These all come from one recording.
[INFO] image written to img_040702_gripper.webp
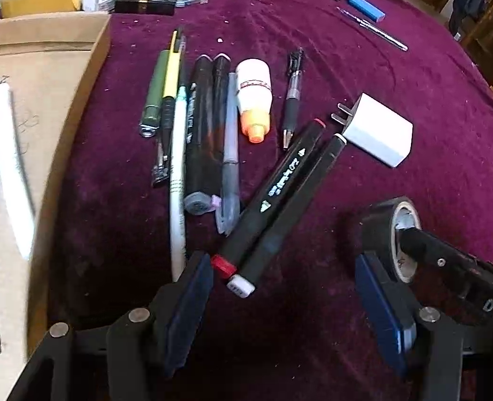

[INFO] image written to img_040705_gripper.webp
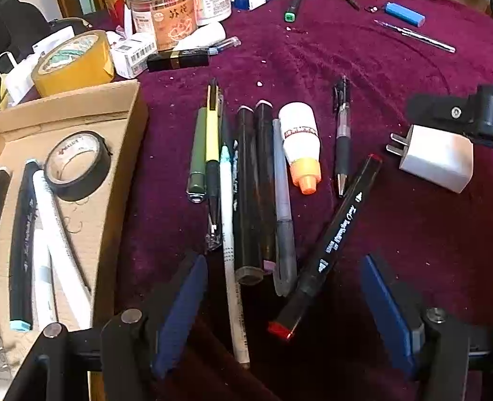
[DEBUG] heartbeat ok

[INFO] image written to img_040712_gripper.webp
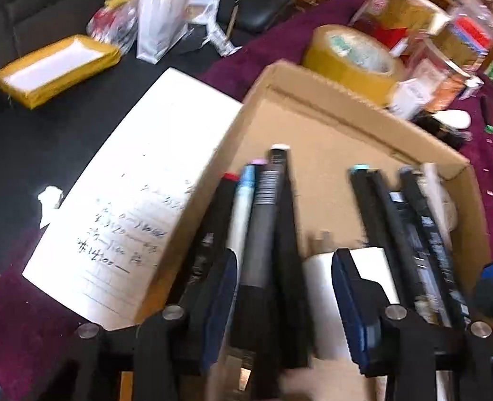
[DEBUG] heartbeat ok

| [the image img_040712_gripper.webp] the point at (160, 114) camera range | 0.200 m |
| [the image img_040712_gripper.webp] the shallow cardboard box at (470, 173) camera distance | 0.205 m |
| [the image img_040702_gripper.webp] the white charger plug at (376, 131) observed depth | 0.212 m |
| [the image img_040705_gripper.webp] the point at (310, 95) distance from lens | 0.257 m |
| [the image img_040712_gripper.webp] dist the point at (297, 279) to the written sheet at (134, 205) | 0.103 m |
